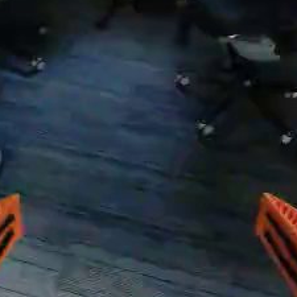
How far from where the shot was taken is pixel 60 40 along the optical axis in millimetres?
1852

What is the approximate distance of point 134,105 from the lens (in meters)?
1.515

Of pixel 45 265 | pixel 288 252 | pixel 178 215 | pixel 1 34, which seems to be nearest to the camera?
pixel 288 252

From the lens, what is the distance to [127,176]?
48.19 inches

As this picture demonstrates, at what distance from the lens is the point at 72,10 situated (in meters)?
2.149

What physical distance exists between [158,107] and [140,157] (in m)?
0.341

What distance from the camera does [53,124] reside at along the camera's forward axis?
53.78 inches

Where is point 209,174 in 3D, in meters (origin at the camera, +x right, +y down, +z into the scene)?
(0.237, 0.102, 1.272)

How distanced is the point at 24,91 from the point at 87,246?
86.7 centimetres

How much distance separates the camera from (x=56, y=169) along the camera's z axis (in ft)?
3.947

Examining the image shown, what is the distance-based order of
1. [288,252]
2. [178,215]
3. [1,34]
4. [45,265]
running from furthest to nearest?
[1,34], [178,215], [45,265], [288,252]

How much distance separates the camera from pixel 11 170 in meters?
1.174

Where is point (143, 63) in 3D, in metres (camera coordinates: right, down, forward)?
(-0.034, -0.483, 1.762)

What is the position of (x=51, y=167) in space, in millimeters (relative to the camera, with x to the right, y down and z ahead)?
(-377, 70, 1209)

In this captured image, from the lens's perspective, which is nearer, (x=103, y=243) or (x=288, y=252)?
(x=288, y=252)

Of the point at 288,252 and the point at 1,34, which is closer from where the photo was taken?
the point at 288,252

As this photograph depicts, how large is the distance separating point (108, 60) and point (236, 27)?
0.863 metres

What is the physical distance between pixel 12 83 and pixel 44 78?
0.158 metres

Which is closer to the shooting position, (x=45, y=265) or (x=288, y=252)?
(x=288, y=252)

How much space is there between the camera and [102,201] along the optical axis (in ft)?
3.726

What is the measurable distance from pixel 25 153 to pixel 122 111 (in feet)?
1.567

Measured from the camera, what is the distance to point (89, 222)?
3.524 ft

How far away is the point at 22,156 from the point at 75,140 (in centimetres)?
22.0
